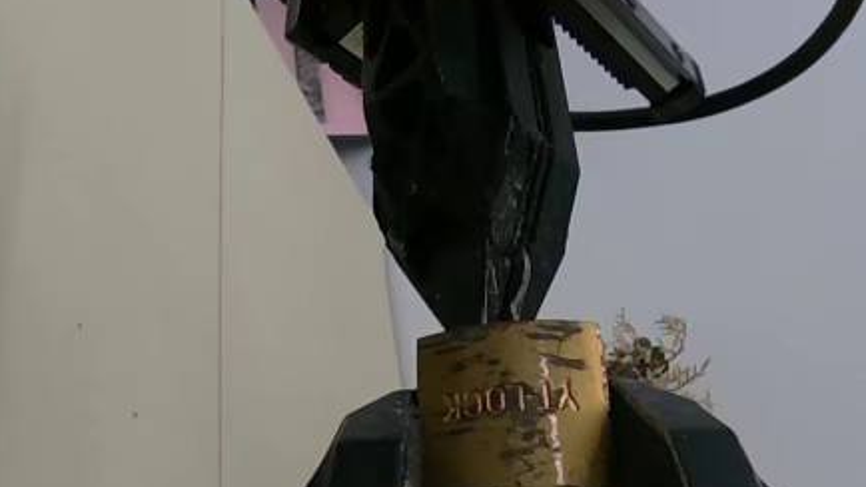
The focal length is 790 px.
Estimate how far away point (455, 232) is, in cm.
11.5
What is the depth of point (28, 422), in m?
0.277
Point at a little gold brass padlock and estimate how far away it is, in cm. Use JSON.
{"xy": [513, 394], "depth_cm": 9.4}
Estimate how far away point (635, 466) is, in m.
0.087
